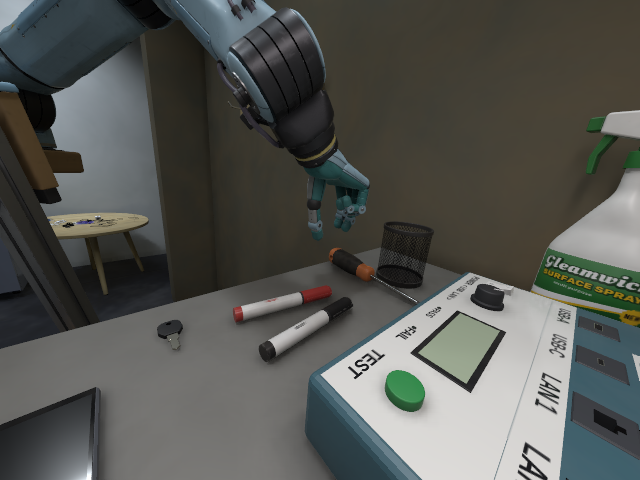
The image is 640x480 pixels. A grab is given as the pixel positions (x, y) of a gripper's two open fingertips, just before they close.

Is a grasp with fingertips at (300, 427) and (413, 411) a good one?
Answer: No

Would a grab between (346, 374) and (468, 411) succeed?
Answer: Yes

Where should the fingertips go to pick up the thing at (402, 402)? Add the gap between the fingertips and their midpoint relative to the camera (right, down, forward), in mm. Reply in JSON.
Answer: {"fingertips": [[368, 374], [445, 412]], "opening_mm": 44, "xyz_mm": [50, 90, 136]}

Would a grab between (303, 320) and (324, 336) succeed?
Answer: Yes

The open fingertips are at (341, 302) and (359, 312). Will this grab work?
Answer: No

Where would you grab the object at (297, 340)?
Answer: [[293, 319], [328, 342]]

